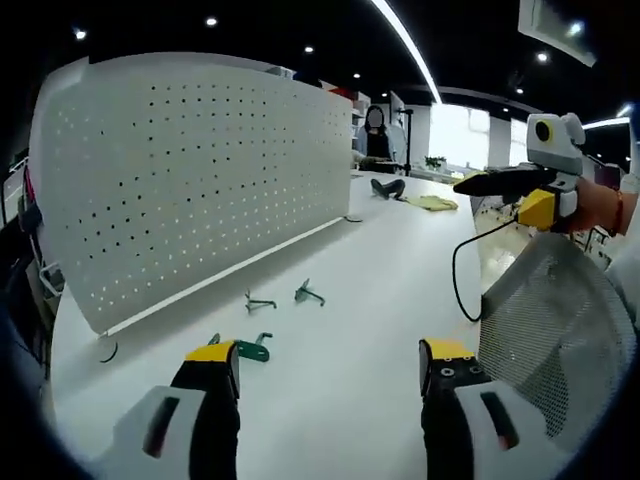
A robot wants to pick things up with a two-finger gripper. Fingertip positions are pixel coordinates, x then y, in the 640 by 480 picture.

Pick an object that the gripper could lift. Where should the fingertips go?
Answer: [[287, 295], [321, 290]]

